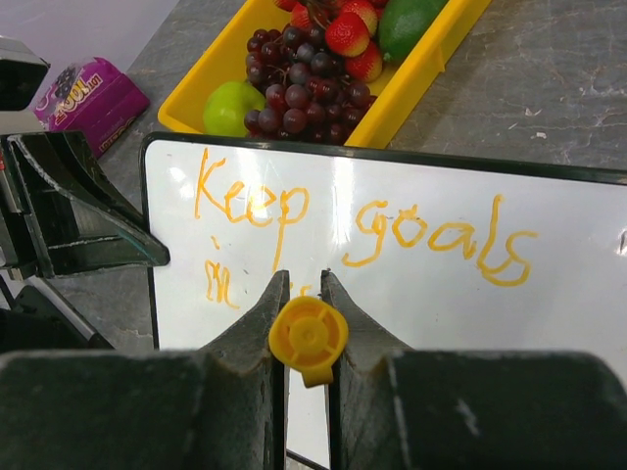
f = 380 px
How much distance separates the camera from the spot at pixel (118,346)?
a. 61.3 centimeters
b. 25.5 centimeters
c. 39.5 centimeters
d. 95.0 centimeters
c.
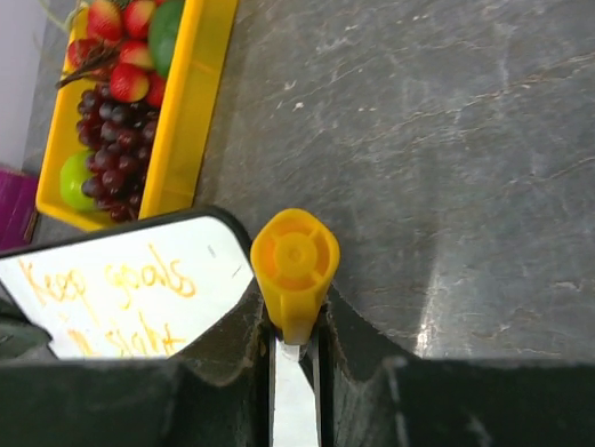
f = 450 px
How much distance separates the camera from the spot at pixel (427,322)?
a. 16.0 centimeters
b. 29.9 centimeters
b.
